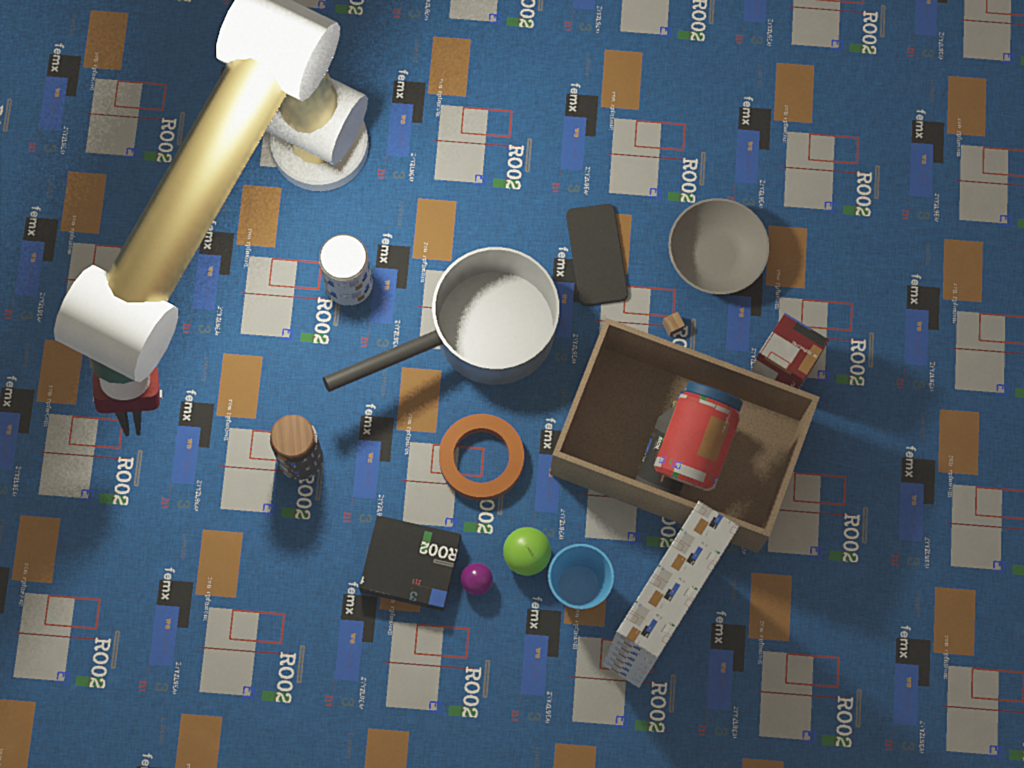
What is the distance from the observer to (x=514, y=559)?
9.090 ft

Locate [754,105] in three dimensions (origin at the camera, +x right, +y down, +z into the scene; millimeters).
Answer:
(346, -397, 2993)

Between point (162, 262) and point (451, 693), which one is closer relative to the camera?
point (162, 262)

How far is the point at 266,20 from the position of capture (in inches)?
98.16

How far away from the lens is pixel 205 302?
2909 mm

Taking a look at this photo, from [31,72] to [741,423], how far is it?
1.123 meters

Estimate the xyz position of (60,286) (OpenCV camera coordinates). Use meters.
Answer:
(-0.627, -0.135, 2.912)

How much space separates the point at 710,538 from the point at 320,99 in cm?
75.4

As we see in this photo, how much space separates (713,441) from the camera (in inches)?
106.09

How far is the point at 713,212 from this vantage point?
2.927 metres

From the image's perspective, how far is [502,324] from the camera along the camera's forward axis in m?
2.901

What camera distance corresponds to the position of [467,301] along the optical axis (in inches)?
114.54

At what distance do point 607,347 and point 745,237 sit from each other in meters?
0.252

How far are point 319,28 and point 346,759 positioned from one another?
0.951 meters

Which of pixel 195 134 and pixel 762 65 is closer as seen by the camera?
pixel 195 134

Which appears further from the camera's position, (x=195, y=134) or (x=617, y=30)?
(x=617, y=30)

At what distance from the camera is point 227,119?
98.77 inches
